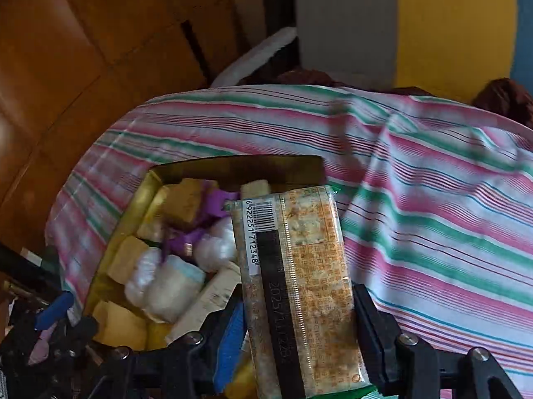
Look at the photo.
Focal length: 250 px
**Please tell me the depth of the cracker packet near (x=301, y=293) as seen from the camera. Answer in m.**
Roughly 0.106 m.

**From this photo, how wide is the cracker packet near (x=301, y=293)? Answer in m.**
Roughly 0.048 m.

